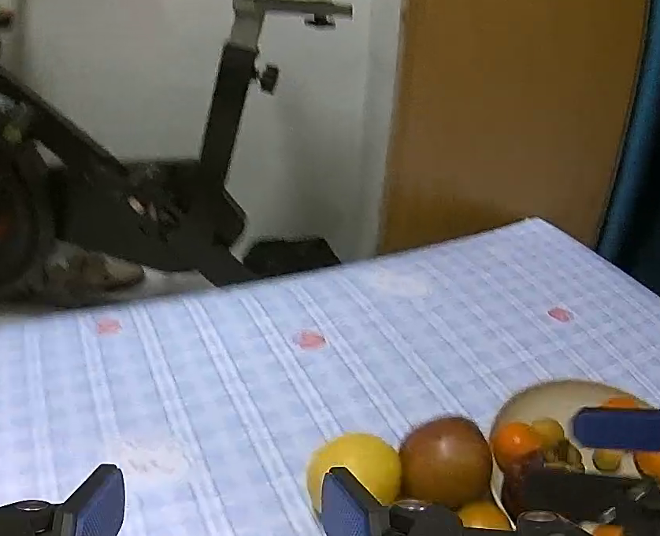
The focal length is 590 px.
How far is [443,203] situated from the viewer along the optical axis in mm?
768

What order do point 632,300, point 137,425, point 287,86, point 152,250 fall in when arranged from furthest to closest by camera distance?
point 287,86, point 152,250, point 632,300, point 137,425

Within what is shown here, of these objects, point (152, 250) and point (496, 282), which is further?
point (152, 250)

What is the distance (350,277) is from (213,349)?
0.17 meters

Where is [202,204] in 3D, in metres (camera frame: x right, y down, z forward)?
(-0.246, -0.126, 1.119)

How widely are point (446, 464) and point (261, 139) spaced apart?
1120mm

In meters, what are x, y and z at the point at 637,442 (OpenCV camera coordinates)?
(0.145, 0.074, 0.234)

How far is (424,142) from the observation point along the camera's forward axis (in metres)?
0.72

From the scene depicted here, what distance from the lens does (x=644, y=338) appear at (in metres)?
0.54

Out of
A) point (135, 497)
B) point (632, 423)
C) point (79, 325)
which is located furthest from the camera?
point (79, 325)

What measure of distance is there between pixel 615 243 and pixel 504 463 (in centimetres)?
54.2

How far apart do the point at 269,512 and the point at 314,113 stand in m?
1.11

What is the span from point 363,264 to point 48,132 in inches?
29.21

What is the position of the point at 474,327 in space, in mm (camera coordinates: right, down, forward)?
(135, 52, 530)

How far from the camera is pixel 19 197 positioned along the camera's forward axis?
1069mm

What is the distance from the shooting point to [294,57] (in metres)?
1.25

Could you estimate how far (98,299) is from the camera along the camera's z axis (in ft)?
4.22

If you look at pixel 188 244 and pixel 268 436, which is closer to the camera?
pixel 268 436

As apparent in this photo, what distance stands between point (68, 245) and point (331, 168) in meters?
0.64

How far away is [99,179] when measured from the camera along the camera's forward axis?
0.88 meters

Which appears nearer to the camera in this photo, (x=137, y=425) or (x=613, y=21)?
(x=137, y=425)

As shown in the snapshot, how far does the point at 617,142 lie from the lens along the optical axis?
0.71 metres

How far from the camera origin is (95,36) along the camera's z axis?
1.19 metres
